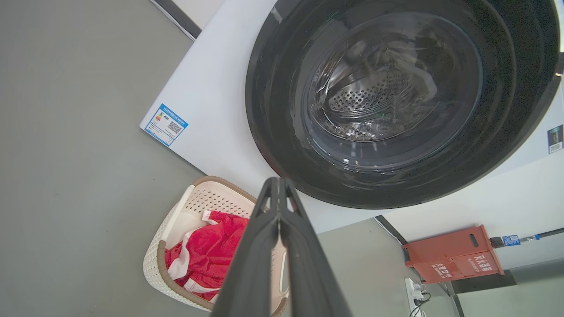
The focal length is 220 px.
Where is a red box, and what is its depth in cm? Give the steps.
Position in the image: (453, 255)
Endpoints: (407, 266), (492, 249)
Apparent size = sqrt((492 - 407)^2 + (266 - 249)^2) = 87 px
Physical size: about 44.6 cm
Distance from the camera = focal length * physical size / apparent size = 220 * 44.6 / 87 = 112.8 cm
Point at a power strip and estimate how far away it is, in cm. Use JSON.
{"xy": [416, 291], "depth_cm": 108.8}
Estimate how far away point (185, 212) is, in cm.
51.3
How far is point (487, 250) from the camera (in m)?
1.068
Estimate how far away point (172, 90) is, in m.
0.432
